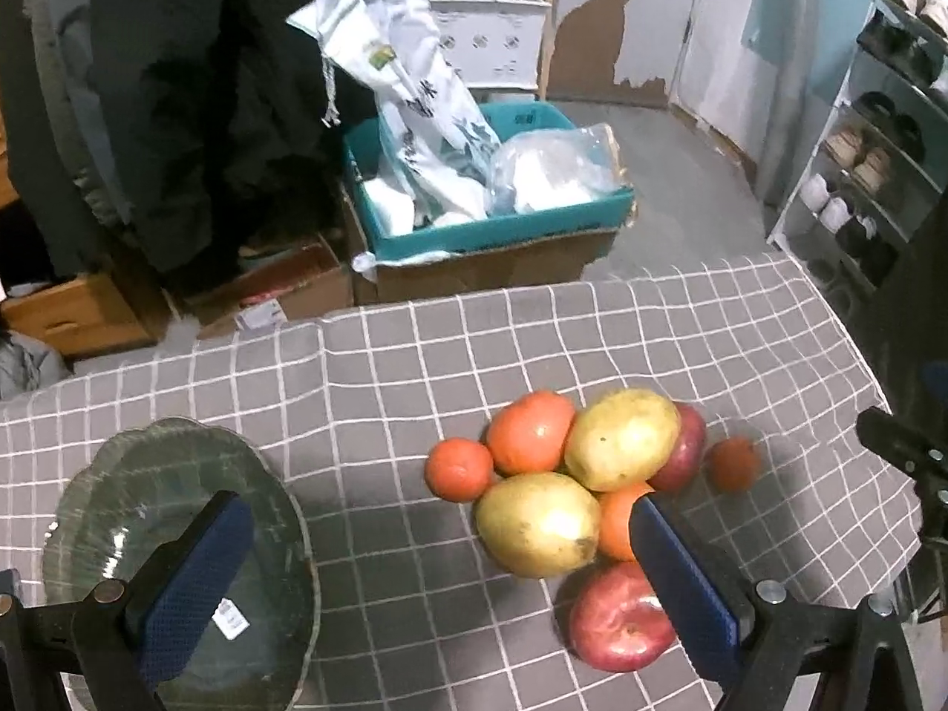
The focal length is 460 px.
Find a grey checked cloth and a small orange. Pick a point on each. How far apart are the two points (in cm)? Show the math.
Grey checked cloth: at (443, 706), depth ≈ 22.1 cm
Small orange: at (460, 469), depth ≈ 28.5 cm
Gap in the image plane ≈ 14.4 cm
Depth gap = 28.5 - 22.1 = 6.4 cm
Straight-line distance = sqrt(gap in the image plane^2 + depth gap^2) = sqrt(14.4^2 + 6.4^2) = 15.8 cm
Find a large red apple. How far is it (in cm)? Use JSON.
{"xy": [620, 629], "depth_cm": 21.4}
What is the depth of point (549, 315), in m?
0.39
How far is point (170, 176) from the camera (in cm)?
43.0
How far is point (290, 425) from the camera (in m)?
0.33
